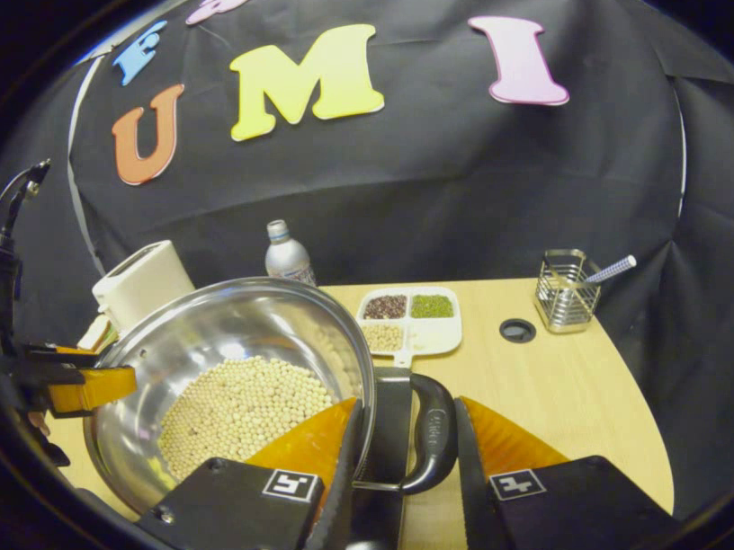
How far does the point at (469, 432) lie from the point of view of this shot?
The depth is 9.6 centimeters.
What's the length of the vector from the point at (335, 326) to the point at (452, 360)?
I'd say 20.7 centimeters.
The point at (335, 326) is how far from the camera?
About 20.8 centimeters.
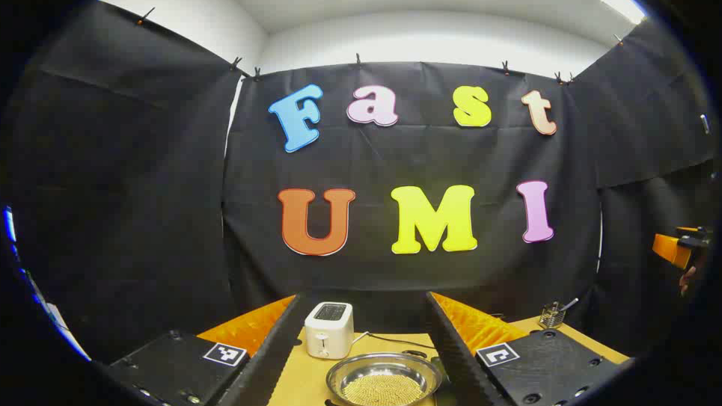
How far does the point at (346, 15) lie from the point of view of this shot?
The depth is 152.7 centimeters.
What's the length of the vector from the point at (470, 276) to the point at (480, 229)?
I'd say 22.3 centimeters.
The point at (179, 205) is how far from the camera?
About 72.3 centimeters.
